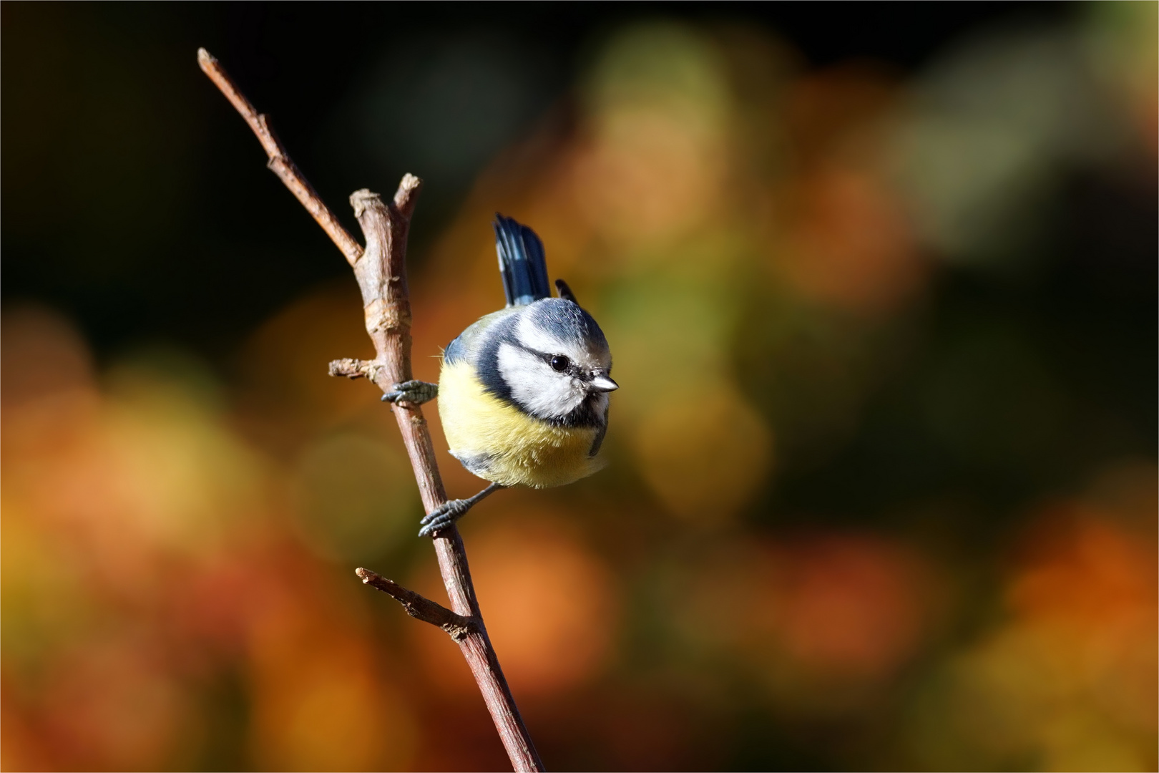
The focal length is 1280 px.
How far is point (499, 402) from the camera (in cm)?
31.9
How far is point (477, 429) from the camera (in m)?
0.317
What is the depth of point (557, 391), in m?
0.315
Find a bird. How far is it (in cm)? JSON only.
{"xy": [521, 383], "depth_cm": 32.1}
